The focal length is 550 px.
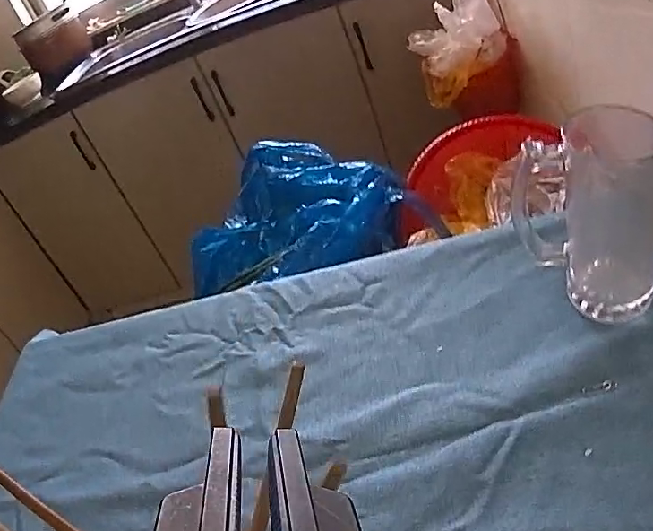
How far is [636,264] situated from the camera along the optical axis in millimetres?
370

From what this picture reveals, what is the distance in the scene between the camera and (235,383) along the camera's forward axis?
466 mm

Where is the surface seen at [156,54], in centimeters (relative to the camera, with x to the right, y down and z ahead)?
(-40.7, -53.3, 125.4)

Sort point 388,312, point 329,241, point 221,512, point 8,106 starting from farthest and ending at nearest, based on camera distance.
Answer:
point 8,106
point 329,241
point 388,312
point 221,512

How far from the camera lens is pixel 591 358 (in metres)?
0.383

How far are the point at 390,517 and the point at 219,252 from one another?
56.0 cm

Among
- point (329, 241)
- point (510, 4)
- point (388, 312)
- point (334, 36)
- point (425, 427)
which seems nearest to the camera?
point (425, 427)

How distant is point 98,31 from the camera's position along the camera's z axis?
1655 millimetres

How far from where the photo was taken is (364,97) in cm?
135.4

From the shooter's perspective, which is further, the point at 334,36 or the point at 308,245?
the point at 334,36

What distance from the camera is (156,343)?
1.750ft

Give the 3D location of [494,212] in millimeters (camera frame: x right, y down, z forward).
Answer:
(257, -82, 807)

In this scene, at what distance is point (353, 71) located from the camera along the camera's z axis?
1.309 meters

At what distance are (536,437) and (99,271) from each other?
1.583 meters

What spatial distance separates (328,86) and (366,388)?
105.4cm

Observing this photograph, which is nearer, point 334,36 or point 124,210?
point 334,36

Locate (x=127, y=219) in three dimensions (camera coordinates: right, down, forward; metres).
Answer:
(-0.581, -0.141, 1.542)

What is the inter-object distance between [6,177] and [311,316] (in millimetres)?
1321

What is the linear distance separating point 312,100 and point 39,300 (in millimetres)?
1005

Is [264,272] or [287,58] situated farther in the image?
[287,58]

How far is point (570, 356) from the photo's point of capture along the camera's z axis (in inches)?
15.35

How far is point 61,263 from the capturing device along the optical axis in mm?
1631

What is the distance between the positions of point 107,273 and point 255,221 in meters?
0.951
